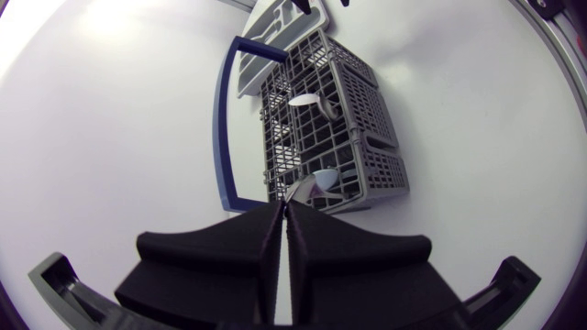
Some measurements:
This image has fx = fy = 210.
Q: If I drew a straight line from the basket near (x=338, y=119) to point (x=125, y=118), how long would it be? [centimeters]
A: about 71.9 centimetres
Q: Measure the straight-line distance from point (x=271, y=116) to point (x=167, y=280). [centimeters]
A: about 26.7 centimetres
Q: If I drew a straight line from point (x=445, y=181) to point (x=281, y=298), how long would it be? [centimeters]
A: about 41.6 centimetres
Q: So is the basket near (x=338, y=119) further from the camera than 30 centimetres, would you say?
A: nope
Q: I need to know if point (x=403, y=162) is closer than 10 centimetres to the camera.
A: nope
Q: does point (x=271, y=116) exceed 20 centimetres in distance from the camera
A: yep
